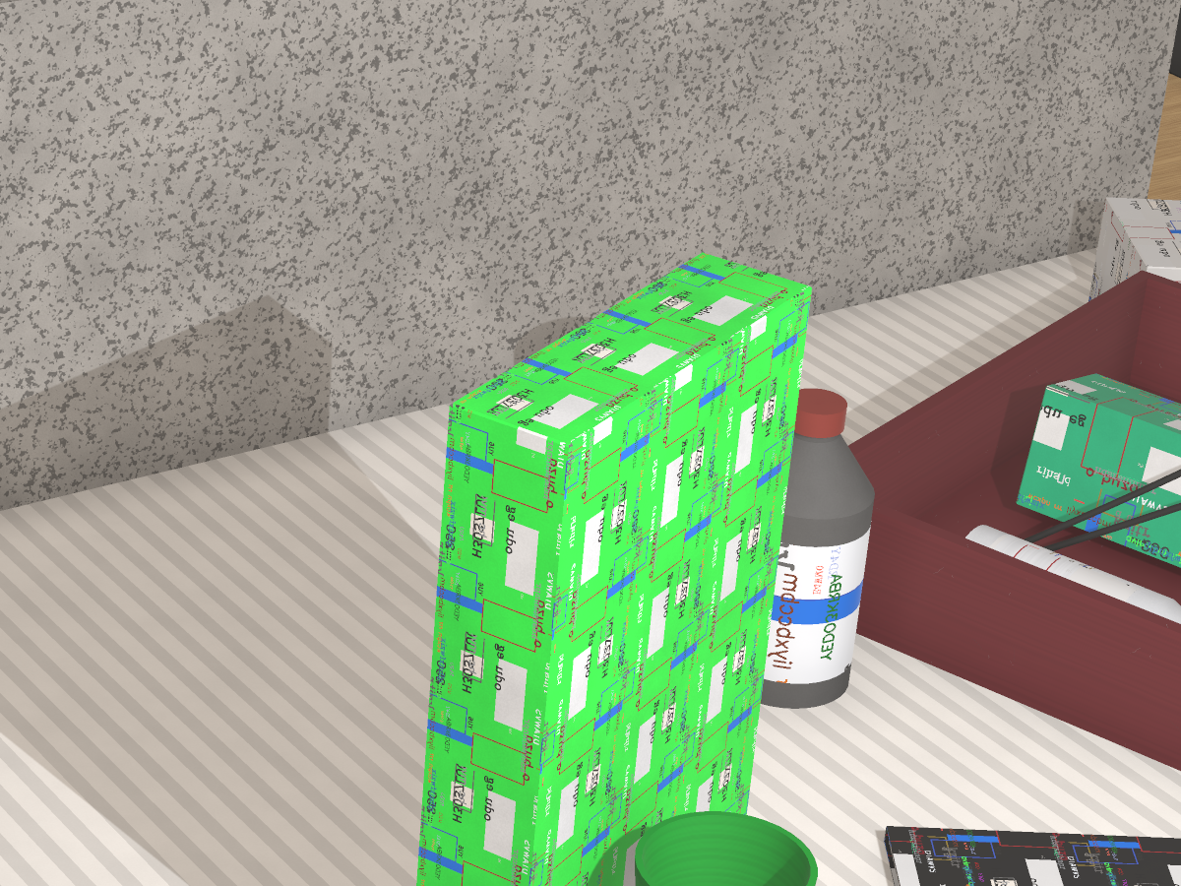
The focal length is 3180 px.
Prompt: Compute the depth of the bottle at (818, 560) in camera coordinates. Round it.
Response: 5 feet

Prompt: How far does the camera sit from pixel (930, 12)? Round it.
Response: 7 feet

Prompt: Guess how far pixel (1175, 574) is from the lens. Round it.
Response: 6 feet

